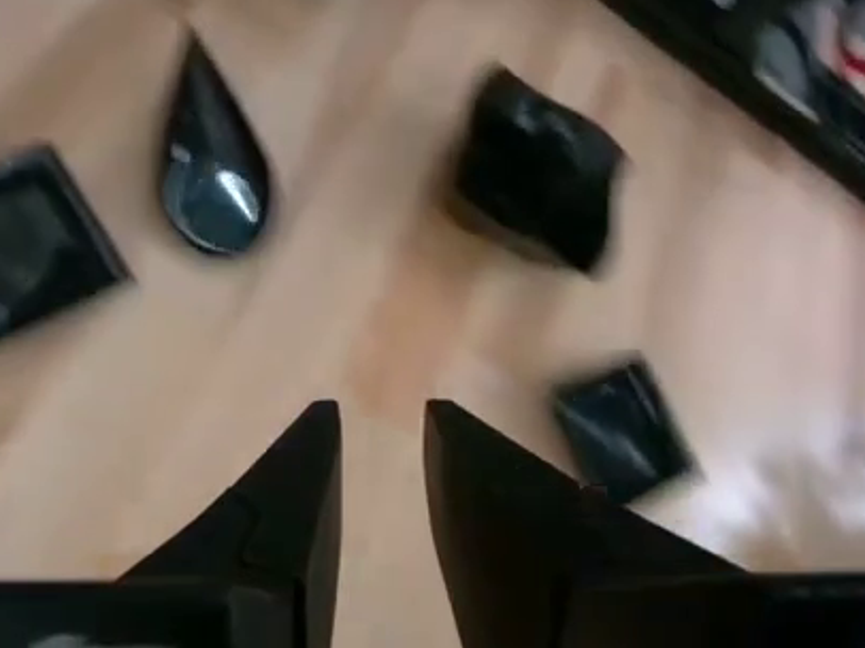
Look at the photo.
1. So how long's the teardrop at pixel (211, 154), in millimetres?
close to 78 millimetres
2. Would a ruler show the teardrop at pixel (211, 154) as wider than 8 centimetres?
No
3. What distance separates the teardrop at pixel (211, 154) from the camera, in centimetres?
Estimated at 27.3 centimetres.
